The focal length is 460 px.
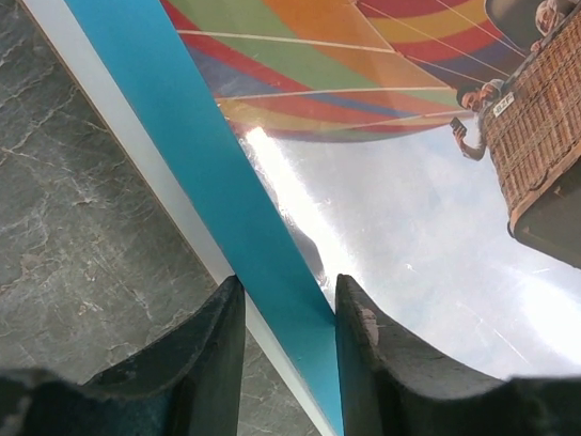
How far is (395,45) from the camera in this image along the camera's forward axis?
0.152m

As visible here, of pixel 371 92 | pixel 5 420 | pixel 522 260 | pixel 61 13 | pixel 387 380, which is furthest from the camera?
pixel 522 260

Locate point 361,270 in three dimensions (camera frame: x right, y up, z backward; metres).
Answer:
(0.026, -0.019, -0.168)

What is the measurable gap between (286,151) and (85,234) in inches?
2.77

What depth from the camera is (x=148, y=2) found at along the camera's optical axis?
106 mm

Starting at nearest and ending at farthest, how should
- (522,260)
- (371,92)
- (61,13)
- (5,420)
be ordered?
(5,420), (61,13), (371,92), (522,260)

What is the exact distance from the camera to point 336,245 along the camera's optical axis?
0.164 metres

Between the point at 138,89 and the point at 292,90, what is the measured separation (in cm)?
5.3

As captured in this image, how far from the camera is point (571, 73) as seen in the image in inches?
6.63

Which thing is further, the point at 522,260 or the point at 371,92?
the point at 522,260

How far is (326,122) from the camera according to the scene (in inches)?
6.03

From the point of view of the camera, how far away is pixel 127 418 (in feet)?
0.147

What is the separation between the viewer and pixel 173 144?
0.388 feet

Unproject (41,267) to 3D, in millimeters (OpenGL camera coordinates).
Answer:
(-81, -16, -149)

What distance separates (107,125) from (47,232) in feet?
0.129

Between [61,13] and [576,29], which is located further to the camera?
[576,29]

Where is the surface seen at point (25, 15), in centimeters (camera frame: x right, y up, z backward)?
(-7.6, 5.8, -13.2)

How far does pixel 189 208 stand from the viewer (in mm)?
150

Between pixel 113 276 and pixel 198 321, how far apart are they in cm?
6.5

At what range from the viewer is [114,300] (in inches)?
6.15

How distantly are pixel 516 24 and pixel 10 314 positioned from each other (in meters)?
0.197

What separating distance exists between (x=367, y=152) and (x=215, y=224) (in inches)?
2.42
